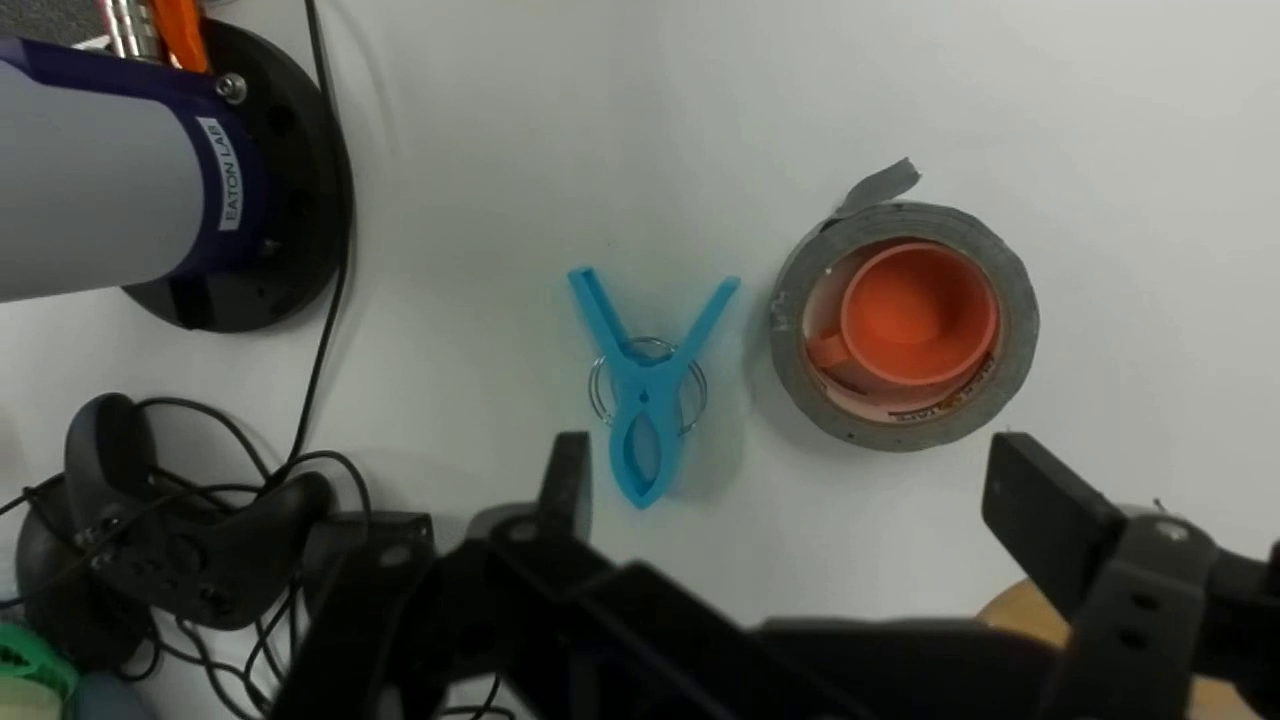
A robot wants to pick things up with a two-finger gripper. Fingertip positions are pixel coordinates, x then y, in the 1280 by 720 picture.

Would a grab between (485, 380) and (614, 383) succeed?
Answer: No

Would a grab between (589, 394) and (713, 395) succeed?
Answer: Yes

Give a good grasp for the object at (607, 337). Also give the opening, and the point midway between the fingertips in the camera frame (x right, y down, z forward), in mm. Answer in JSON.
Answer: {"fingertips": [[598, 383], [704, 391]], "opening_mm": 54, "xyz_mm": [4, 13, 364]}

